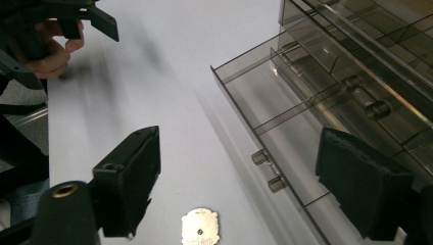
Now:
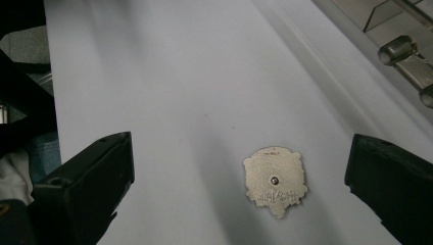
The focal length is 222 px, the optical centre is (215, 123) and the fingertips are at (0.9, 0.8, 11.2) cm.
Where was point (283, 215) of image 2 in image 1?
out of view
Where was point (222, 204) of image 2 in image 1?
out of view
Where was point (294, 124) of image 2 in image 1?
[216, 192]
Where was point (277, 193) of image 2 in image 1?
[200, 240]
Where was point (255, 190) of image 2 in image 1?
[187, 238]
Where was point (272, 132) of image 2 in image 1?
[202, 197]
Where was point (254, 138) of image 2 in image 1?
[190, 201]
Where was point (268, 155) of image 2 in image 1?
[197, 214]
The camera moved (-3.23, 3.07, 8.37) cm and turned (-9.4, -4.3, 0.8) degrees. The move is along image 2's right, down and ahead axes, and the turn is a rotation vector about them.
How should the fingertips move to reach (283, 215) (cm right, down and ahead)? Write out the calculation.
In image 1: out of view, so can't triangulate
Depth by eye ≈ 12.5 cm
Right of the camera = (x - centre x) · depth / focal length = (283 - 215) · 12.5 / 222 = 3.8 cm
Down from the camera = (y - centre y) · depth / focal length = (215 - 123) · 12.5 / 222 = 5.2 cm
Offset = (right, down, depth) - fingertips = (3.8, 5.2, 12.5) - (0.9, 0.8, 11.2) = (2.9, 4.4, 1.3) cm
Would the fingertips close on that exact spot? no
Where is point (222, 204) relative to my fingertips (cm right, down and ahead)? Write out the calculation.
In image 1: out of view, so can't triangulate
Depth by eye ≈ 13.6 cm
Right of the camera = (x - centre x) · depth / focal length = (222 - 215) · 13.6 / 222 = 0.4 cm
Down from the camera = (y - centre y) · depth / focal length = (204 - 123) · 13.6 / 222 = 5.0 cm
Offset = (right, down, depth) - fingertips = (0.4, 5.0, 13.6) - (0.9, 0.8, 11.2) = (-0.5, 4.2, 2.4) cm
Would the fingertips close on that exact spot? no
